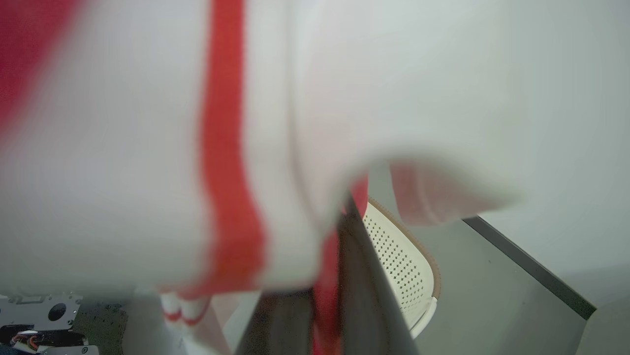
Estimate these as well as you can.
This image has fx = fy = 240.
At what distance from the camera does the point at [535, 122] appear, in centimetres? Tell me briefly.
Looking through the camera, the point at [535, 122] is about 41.9 centimetres away.

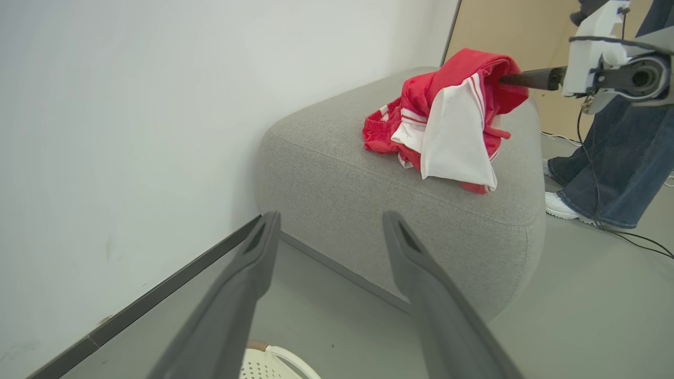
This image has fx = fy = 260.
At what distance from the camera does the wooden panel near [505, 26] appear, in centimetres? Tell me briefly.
Looking through the camera, the wooden panel near [505, 26] is about 134.0 centimetres away.

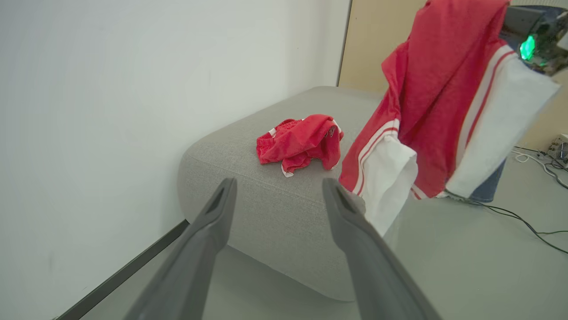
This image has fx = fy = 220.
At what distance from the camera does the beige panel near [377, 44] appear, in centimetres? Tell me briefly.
Looking through the camera, the beige panel near [377, 44] is about 144.0 centimetres away.

